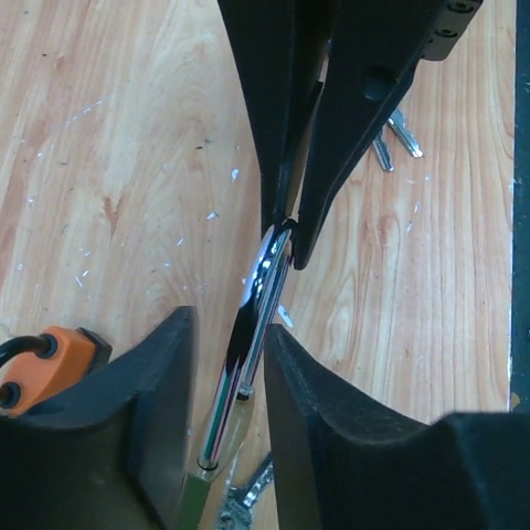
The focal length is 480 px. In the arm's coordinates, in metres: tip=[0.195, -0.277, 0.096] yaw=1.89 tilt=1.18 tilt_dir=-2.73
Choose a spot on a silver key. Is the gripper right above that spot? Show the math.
Silver key: pixel (233, 508)
Spot straight below the gripper: (261, 359)
Error right in the image ≈ -0.013 m
Error up in the image ≈ -0.066 m
Image right, in the arm's axes = (cos(yaw), sin(yaw)) = (cos(1.89), sin(1.89)) = (-0.314, 0.949)
Image up, in the arm's axes = (-sin(yaw), cos(yaw)) = (-0.949, -0.314)
Move = error right * image right + error up * image up = -0.013 * (-0.314, 0.949) + (-0.066) * (-0.949, -0.314) = (0.067, 0.008) m
Goal = tip + move = (0.195, -0.277) + (0.067, 0.008) = (0.262, -0.269) m
Distance to move = sqrt(0.067^2 + 0.008^2) = 0.067 m
Lined up (within 0.02 m)? 0.067 >= 0.02, so no
